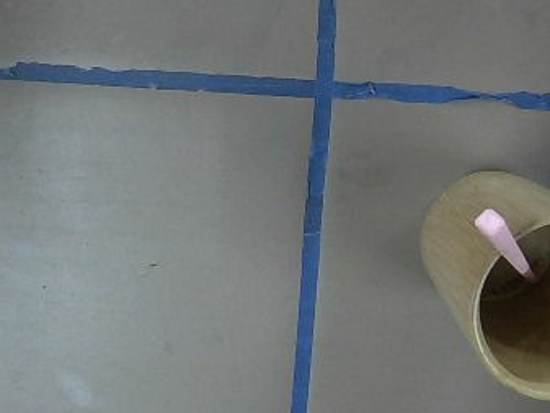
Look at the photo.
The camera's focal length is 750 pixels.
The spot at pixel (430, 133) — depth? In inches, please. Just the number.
16.9

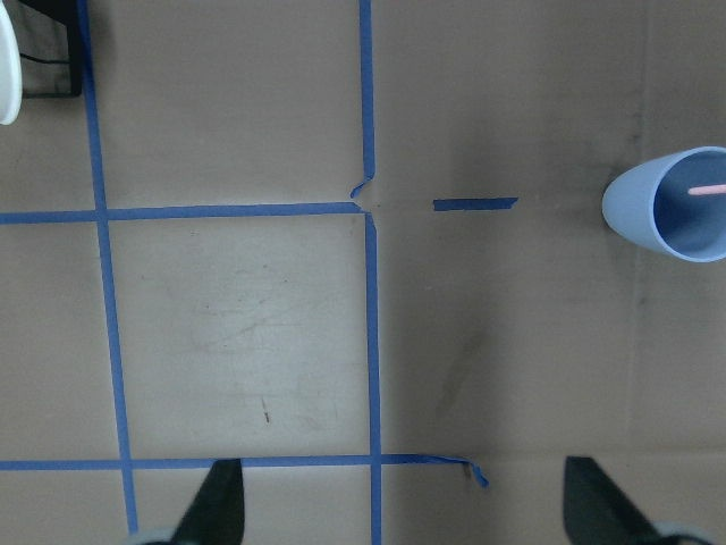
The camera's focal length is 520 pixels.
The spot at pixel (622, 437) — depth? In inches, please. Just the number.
19.4

